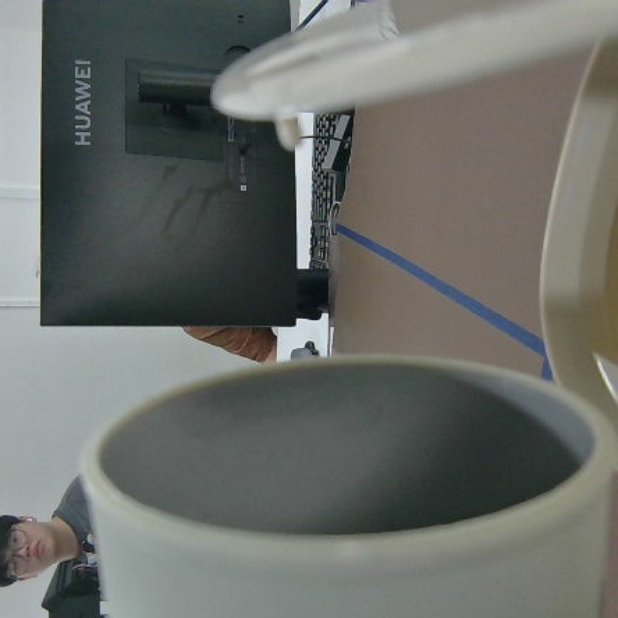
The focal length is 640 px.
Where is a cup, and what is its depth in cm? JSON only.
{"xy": [338, 511], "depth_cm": 14.2}
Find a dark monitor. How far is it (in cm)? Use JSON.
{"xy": [169, 215], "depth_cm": 79.8}
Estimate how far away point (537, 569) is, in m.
0.084
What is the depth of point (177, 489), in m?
0.129
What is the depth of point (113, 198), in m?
0.781
